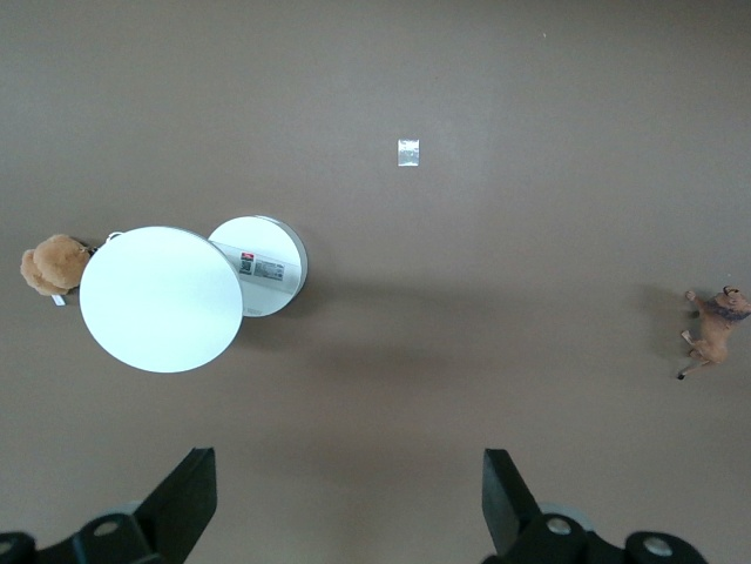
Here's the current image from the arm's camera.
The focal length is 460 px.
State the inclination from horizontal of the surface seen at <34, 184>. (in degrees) 0°.
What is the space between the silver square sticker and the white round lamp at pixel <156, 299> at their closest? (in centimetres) 14 cm.
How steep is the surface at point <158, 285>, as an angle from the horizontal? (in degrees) 7°.
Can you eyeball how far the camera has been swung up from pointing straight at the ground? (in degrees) 11°.
